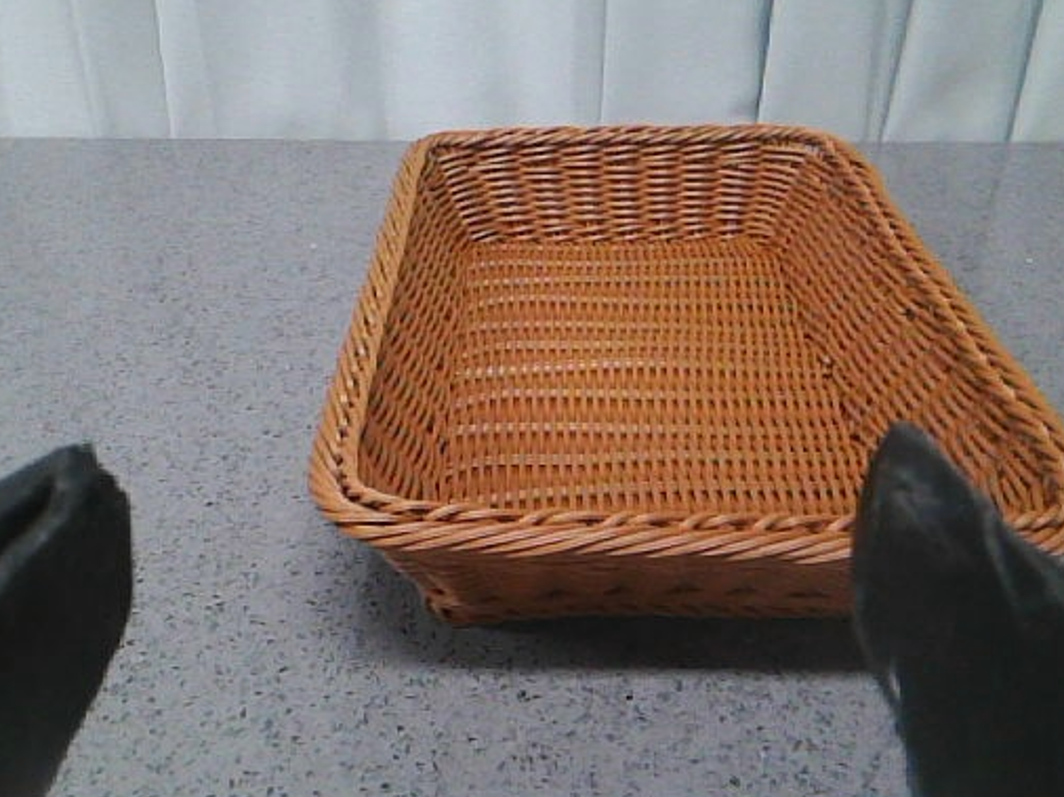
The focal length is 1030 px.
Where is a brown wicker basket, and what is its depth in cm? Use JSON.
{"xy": [633, 352], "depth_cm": 47.8}
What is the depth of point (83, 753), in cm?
30.5
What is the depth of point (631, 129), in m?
0.58
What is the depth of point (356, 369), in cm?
36.4
